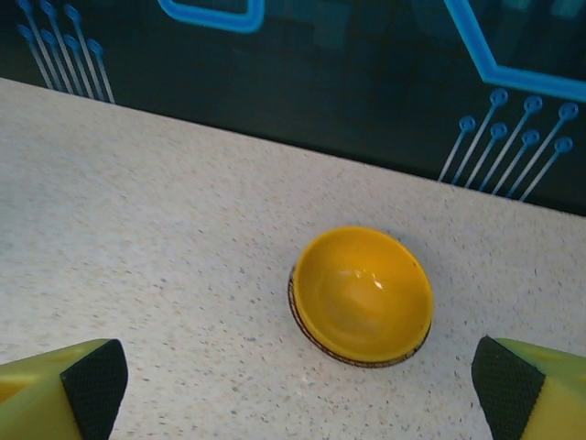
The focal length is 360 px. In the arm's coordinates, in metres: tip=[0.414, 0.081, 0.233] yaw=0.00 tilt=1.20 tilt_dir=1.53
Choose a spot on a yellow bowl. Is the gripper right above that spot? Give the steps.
Yellow bowl: pixel (361, 298)
Going straight down, the gripper lands: below the picture
Offset right in the picture ≈ 0.070 m
Offset up in the picture ≈ 0.125 m
Picture right, in the arm's axes = (cos(yaw), sin(yaw)) = (cos(0.00), sin(0.00)) = (1.000, 0.000)
Picture up, in the arm's axes = (-sin(yaw), cos(yaw)) = (0.000, 1.000)
Move = offset right × picture right + offset up × picture up = 0.070 × (1.000, 0.000) + 0.125 × (0.000, 1.000) = (0.070, 0.125) m
New position = tip + move = (0.414, 0.081) + (0.070, 0.125) = (0.484, 0.206) m
Length of the move = √(0.070² + 0.125²) = 0.143 m
Lined up (within 0.02 m)? 0.143 ≥ 0.02, so no
